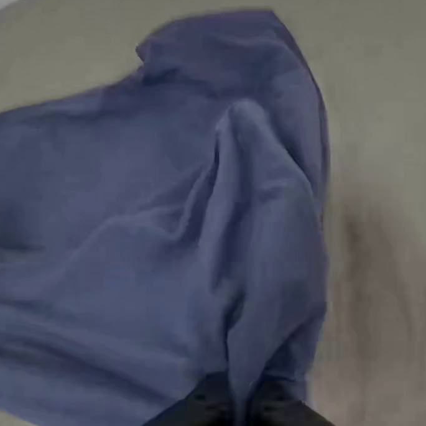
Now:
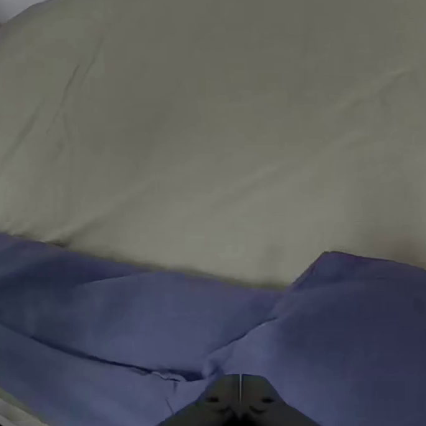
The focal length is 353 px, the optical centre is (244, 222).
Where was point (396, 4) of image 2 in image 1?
out of view
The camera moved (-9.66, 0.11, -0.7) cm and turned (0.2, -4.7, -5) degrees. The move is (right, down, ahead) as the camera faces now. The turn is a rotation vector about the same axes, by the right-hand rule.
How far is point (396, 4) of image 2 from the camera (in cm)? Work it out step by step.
In image 1: out of view, so can't triangulate
Depth by eye ≈ 39.7 cm
